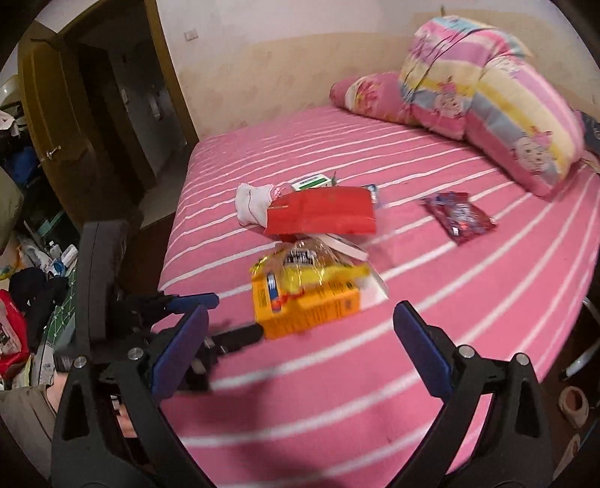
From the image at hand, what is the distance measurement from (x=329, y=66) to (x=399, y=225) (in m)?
1.636

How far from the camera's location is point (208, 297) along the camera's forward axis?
0.756ft

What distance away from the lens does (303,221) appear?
0.232 meters

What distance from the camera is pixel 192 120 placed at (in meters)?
1.329

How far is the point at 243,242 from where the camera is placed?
1.277 feet

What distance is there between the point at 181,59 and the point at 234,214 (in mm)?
1436

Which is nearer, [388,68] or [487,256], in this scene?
[487,256]

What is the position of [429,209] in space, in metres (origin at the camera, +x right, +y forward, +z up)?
(0.229, 0.364, 0.056)

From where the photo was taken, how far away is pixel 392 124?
0.762 meters

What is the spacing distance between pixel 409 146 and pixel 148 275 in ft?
4.874

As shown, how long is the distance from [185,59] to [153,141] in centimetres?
216.9

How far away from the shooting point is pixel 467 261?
0.865 feet

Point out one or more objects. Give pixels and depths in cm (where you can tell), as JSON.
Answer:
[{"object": "pink striped sheet", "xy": [375, 366], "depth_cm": 20.2}, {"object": "small green-and-white box", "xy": [311, 183]}, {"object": "white tissue wad", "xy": [251, 202], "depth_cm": 38.1}, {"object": "yellow carton", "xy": [308, 304], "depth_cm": 22.4}, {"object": "folded cartoon quilt", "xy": [488, 94]}, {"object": "crinkled yellow wrapper", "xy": [311, 270], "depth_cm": 21.9}]

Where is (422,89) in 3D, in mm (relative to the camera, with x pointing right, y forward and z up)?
(354, 497, 443)

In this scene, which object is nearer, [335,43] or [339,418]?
[339,418]

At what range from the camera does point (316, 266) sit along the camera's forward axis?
221 mm

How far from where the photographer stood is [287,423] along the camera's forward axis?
0.174m
